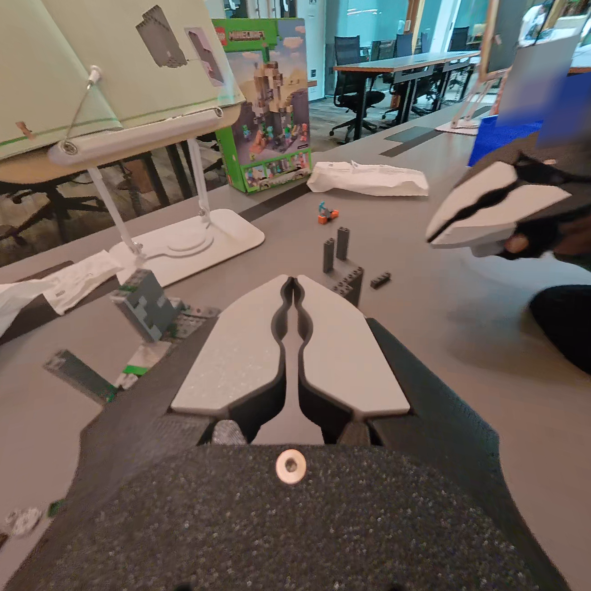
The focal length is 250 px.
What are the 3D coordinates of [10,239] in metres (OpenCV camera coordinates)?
(-2.142, -0.420, 1.864)

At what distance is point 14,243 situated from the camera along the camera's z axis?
72.43 inches

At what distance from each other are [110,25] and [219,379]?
0.399m

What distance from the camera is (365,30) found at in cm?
469.3

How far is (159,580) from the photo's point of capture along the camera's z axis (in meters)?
0.036

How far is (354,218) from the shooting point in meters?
0.463

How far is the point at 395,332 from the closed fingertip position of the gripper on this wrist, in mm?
182

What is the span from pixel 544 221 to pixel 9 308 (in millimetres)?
524

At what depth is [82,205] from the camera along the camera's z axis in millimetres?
1869

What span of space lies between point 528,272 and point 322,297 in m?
0.383

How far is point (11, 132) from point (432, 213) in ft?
1.835

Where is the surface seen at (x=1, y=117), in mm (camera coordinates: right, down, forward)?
(-245, -148, 206)

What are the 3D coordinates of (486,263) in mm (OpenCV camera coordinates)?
(272, -46, 353)

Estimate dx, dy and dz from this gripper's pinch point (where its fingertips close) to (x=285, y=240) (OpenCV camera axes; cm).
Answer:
(-1.5, -8.4, 27.7)

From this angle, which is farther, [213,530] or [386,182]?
[386,182]

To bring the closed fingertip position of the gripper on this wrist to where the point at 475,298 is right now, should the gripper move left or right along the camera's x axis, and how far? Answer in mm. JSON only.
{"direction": "right", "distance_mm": 224}

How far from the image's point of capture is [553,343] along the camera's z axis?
0.841 feet

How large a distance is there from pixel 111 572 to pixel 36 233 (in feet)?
9.124

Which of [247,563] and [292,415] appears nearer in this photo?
[247,563]

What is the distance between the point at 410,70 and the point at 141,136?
147.75 inches

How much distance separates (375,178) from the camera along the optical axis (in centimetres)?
54.6

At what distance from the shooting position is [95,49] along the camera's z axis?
9.91 inches

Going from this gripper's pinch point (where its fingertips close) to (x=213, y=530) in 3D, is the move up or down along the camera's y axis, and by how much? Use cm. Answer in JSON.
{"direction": "down", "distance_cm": 4.8}

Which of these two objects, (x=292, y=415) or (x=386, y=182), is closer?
(x=292, y=415)

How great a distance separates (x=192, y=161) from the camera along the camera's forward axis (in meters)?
0.393

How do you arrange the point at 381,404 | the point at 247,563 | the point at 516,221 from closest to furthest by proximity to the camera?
the point at 247,563, the point at 381,404, the point at 516,221

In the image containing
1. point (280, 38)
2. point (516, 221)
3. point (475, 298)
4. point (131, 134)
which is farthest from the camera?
point (280, 38)
